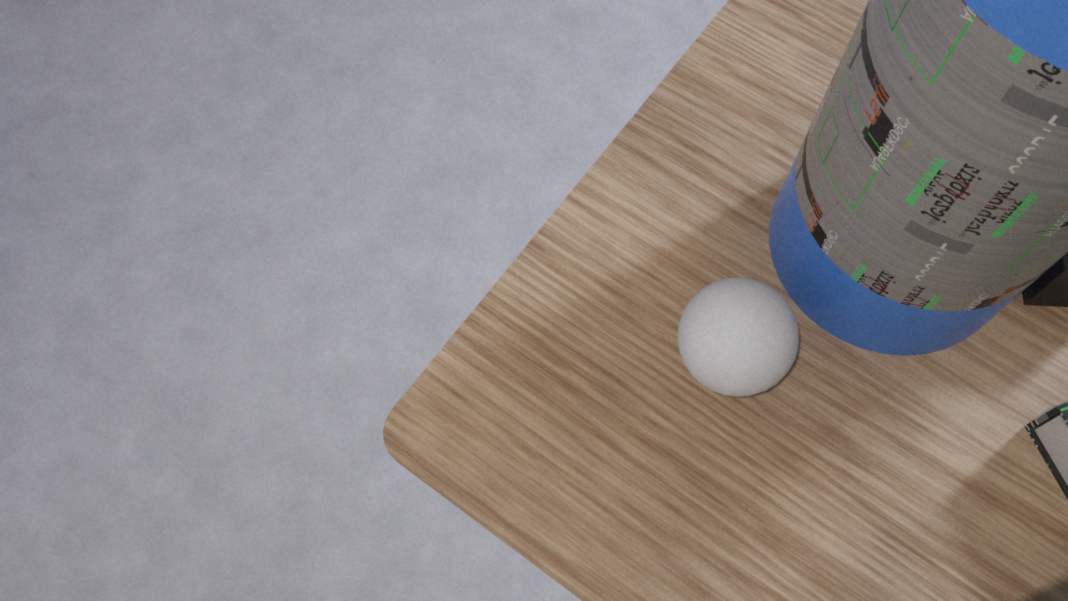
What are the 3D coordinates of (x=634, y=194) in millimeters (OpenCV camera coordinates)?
(38, -40, 365)

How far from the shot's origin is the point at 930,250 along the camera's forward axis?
0.273 meters

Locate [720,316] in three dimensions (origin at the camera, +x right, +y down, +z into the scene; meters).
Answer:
(0.059, 0.005, 0.304)

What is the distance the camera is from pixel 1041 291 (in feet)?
1.101

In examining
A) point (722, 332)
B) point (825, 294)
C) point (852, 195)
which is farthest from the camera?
point (825, 294)

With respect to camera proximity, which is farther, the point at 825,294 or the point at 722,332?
the point at 825,294

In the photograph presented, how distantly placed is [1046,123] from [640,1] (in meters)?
1.374

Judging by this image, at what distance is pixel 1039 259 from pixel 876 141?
62 millimetres

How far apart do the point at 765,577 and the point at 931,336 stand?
0.098m

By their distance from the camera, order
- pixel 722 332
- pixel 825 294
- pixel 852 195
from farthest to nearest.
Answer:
pixel 825 294, pixel 722 332, pixel 852 195

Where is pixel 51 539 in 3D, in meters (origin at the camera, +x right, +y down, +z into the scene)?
(-0.594, 0.294, 1.176)

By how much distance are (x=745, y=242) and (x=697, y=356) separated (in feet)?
0.221

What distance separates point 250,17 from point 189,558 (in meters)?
0.830

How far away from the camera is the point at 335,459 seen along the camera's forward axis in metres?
1.217

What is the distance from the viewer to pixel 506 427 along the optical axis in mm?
328

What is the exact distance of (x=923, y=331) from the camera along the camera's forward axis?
1.045 feet

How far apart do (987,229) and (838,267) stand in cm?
5.8

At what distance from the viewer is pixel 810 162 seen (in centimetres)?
30.3

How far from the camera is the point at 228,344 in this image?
1.280 m

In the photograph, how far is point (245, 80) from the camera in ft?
4.769

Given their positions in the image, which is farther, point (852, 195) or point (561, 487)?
point (561, 487)

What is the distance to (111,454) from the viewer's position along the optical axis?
121.9 centimetres

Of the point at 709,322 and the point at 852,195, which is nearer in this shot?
the point at 852,195
